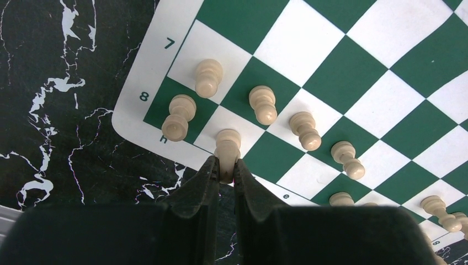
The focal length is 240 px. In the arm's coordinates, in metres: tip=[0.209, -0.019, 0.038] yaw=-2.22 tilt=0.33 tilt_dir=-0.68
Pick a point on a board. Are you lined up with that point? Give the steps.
Board: pixel (360, 62)
Where the gripper would land: (225, 163)
Offset right in the picture ≈ 0.078 m
Offset up in the picture ≈ 0.057 m
Picture right, in the arm's axes = (cos(yaw), sin(yaw)) = (cos(-2.22), sin(-2.22)) = (-0.605, -0.797)
Picture up, in the arm's axes = (-sin(yaw), cos(yaw)) = (0.797, -0.605)
Move = offset right · picture right + offset up · picture up = 0.078 · (-0.605, -0.797) + 0.057 · (0.797, -0.605) = (-0.002, -0.097) m
Target = tip + move = (0.209, -0.019) + (-0.002, -0.097) = (0.207, -0.116) m
Distance to move = √((-0.002)² + (-0.097)²) = 0.097 m
Lined up (within 0.02 m)? 0.097 ≥ 0.02, so no
